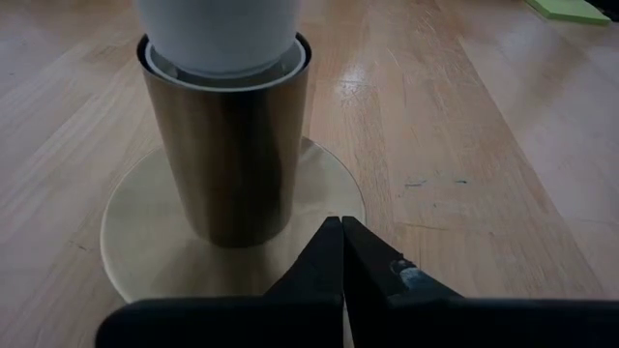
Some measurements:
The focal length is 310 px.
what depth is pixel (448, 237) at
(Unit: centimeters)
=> 17 centimeters.
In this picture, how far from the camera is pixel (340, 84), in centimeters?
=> 27 centimeters.
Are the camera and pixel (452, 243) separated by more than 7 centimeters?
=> Yes.
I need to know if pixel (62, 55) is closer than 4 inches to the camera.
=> No.
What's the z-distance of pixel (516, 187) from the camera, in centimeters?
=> 21 centimeters.
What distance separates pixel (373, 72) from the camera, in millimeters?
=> 291 millimeters.
